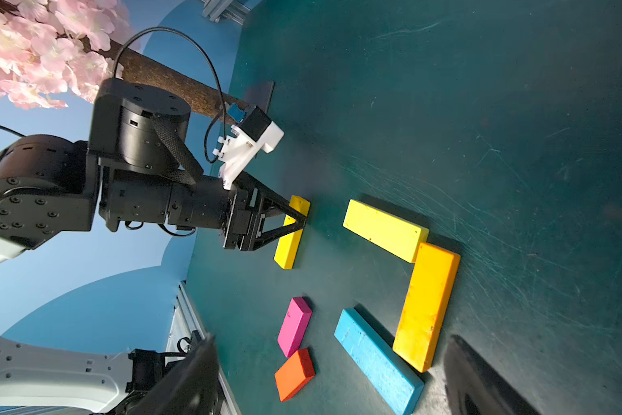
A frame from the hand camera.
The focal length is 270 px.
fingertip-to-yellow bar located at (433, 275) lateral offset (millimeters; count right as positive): 84
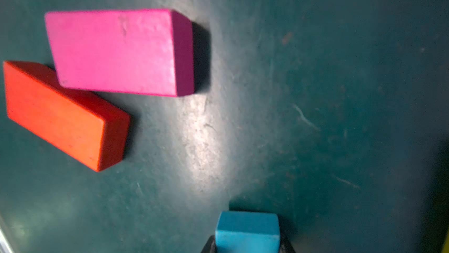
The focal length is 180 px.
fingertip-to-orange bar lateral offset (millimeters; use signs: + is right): -87
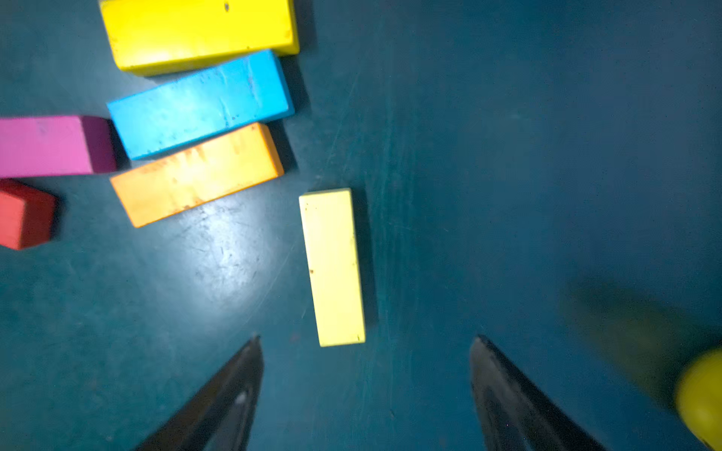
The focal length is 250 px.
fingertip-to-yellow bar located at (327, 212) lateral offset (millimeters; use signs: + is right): -19
